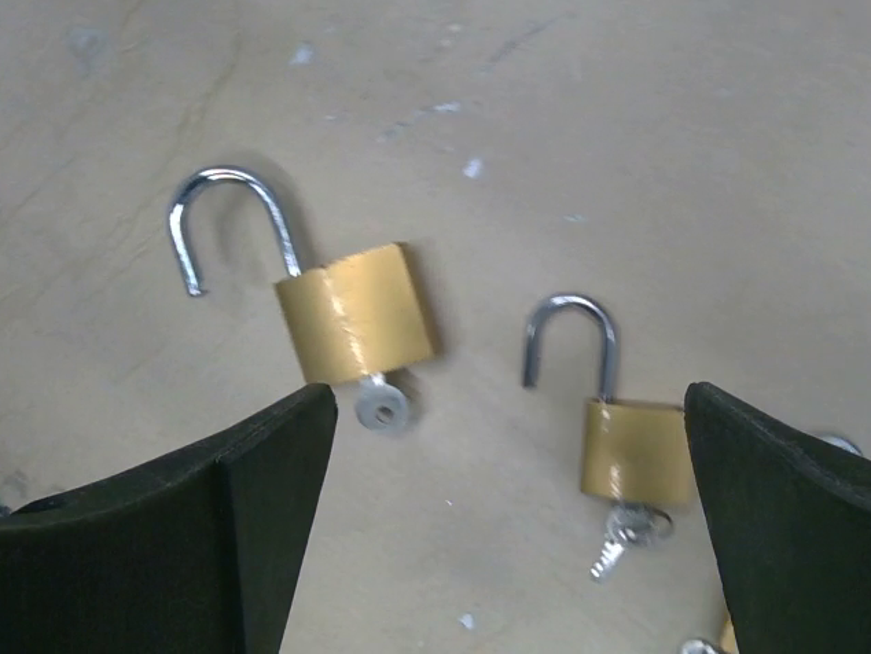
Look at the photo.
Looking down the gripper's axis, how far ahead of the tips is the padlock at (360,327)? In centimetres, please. 4.2 centimetres
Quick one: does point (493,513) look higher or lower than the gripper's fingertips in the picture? Lower
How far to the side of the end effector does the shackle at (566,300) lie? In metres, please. 0.019 metres right
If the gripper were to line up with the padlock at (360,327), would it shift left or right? Left
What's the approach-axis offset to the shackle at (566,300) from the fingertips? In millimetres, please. 51 millimetres
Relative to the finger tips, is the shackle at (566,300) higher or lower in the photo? Higher
